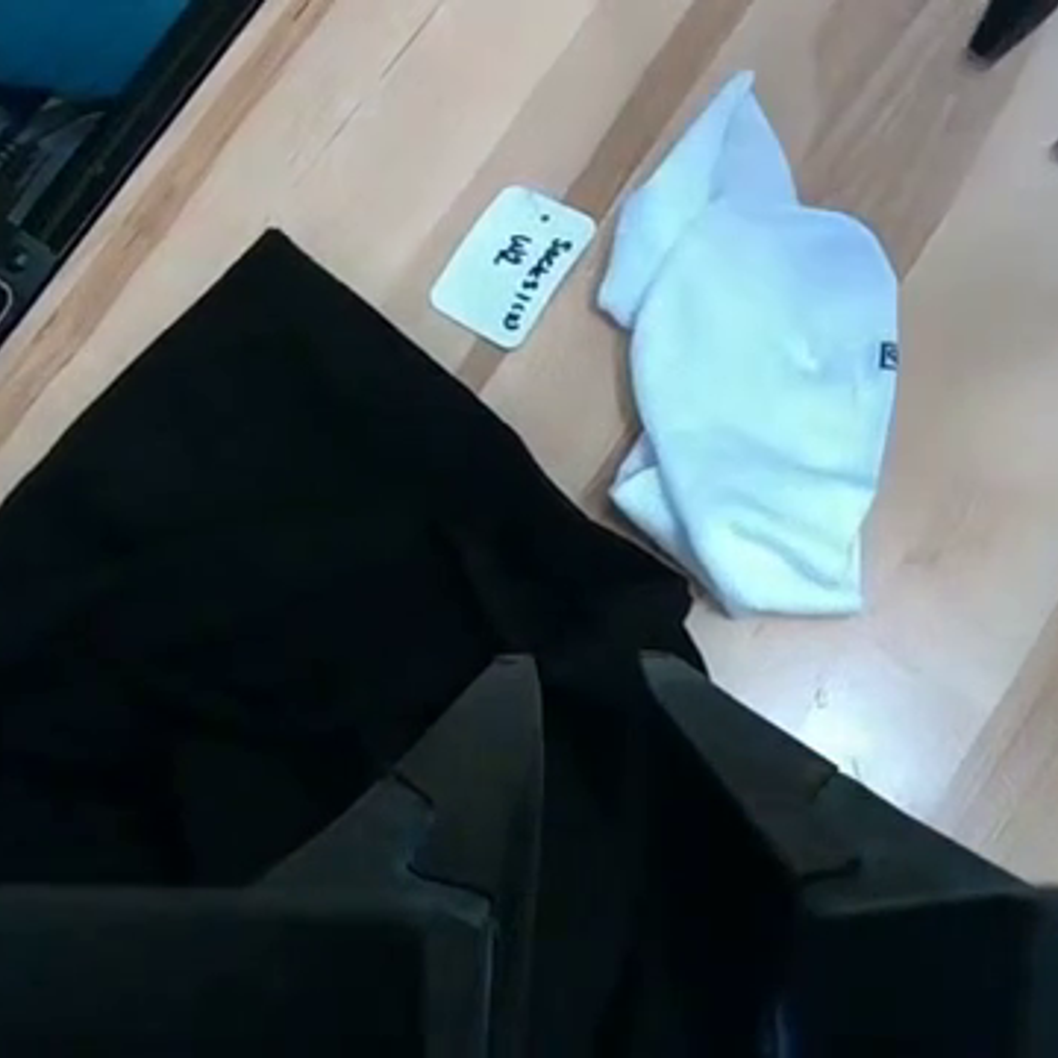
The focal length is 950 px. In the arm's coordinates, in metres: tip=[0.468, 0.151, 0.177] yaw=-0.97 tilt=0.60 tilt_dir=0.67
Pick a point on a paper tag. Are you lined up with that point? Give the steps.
Paper tag: pixel (515, 260)
Spot straight below the gripper: (548, 736)
Gap right in the picture: about -0.009 m
Gap up in the picture: about 0.146 m
Picture right, in the arm's axes = (cos(yaw), sin(yaw)) = (cos(-0.97), sin(-0.97)) = (0.565, -0.825)
Picture up, in the arm's axes = (-sin(yaw), cos(yaw)) = (0.825, 0.565)
Move = gap right * picture right + gap up * picture up = -0.009 * (0.565, -0.825) + 0.146 * (0.825, 0.565) = (0.115, 0.090) m
Goal = tip + move = (0.468, 0.151) + (0.115, 0.090) = (0.583, 0.241) m
Distance to move = sqrt(0.115^2 + 0.090^2) = 0.146 m
Lined up (within 0.02 m)? 0.146 >= 0.02, so no
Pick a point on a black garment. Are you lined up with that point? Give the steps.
Black garment: pixel (339, 465)
Spot straight below the gripper: (548, 736)
Gap right in the picture: about -0.060 m
Gap up in the picture: about 0.076 m
Picture right, in the arm's axes = (cos(yaw), sin(yaw)) = (cos(-0.97), sin(-0.97)) = (0.565, -0.825)
Picture up, in the arm's axes = (-sin(yaw), cos(yaw)) = (0.825, 0.565)
Move = gap right * picture right + gap up * picture up = -0.060 * (0.565, -0.825) + 0.076 * (0.825, 0.565) = (0.029, 0.092) m
Goal = tip + move = (0.468, 0.151) + (0.029, 0.092) = (0.497, 0.243) m
Distance to move = sqrt(0.029^2 + 0.092^2) = 0.096 m
Lined up (within 0.02 m)? 0.096 >= 0.02, so no
